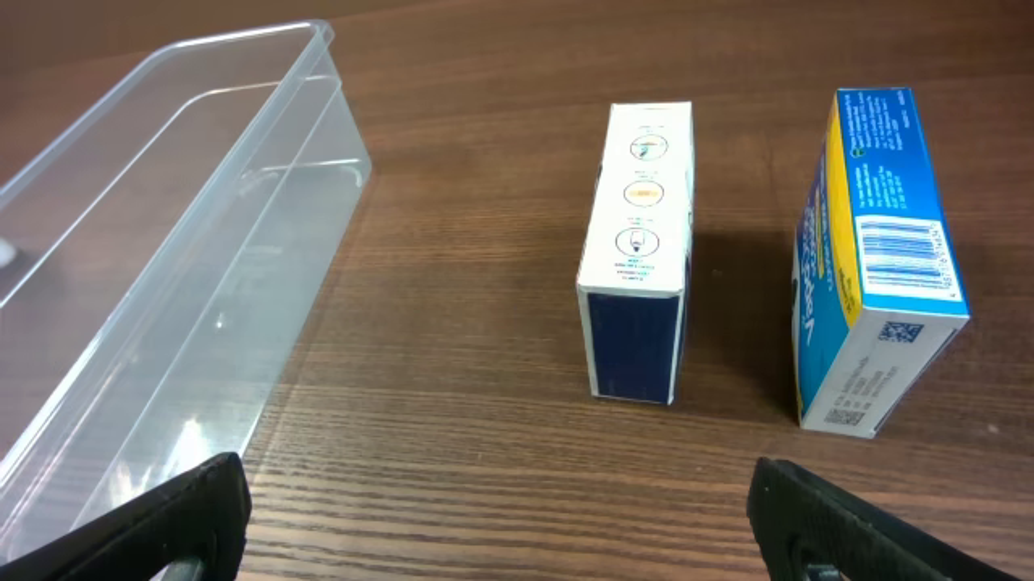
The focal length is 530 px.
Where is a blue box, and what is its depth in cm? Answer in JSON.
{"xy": [881, 312], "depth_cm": 14.6}
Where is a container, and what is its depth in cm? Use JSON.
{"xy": [199, 257], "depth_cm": 21.7}
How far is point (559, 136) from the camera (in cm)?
36.4
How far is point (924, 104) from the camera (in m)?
0.315
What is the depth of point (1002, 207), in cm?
25.7
